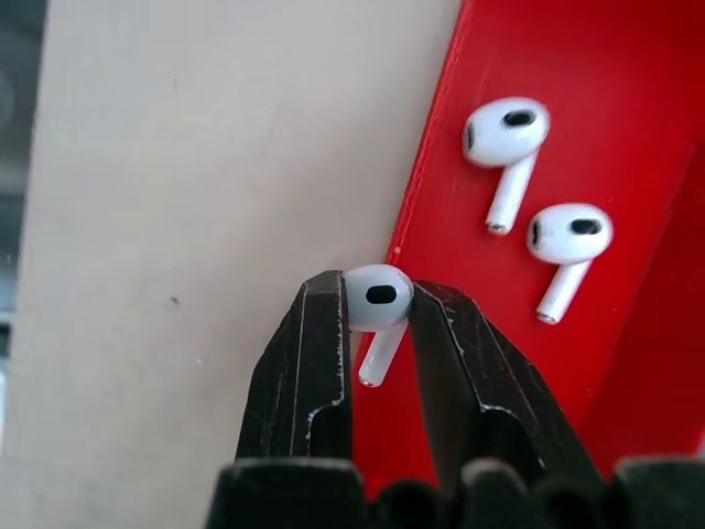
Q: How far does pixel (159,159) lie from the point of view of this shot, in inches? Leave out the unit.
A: 4.5
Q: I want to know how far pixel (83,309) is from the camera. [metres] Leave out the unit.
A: 0.117
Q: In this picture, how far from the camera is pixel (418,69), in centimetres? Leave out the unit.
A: 11.5
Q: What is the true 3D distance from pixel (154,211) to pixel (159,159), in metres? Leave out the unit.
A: 0.014
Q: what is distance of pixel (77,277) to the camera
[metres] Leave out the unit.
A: 0.116
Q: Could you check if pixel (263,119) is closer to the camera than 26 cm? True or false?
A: True
